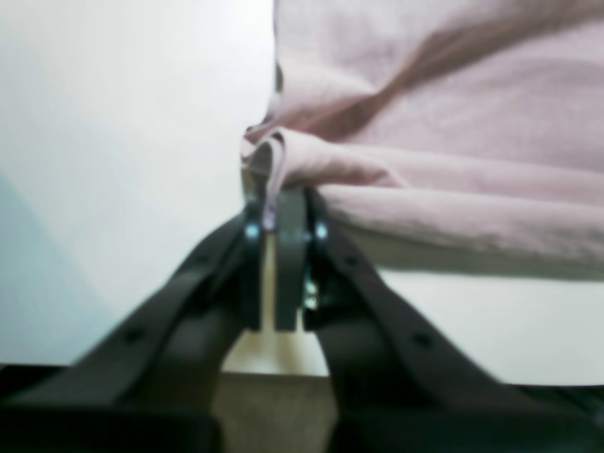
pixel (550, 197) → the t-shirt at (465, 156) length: 4.7 cm
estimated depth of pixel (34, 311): 16.5 cm
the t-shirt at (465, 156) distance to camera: 15.9 cm
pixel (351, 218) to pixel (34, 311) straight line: 16.6 cm
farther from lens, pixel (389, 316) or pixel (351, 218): pixel (351, 218)
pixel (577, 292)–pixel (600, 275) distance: 1.4 cm
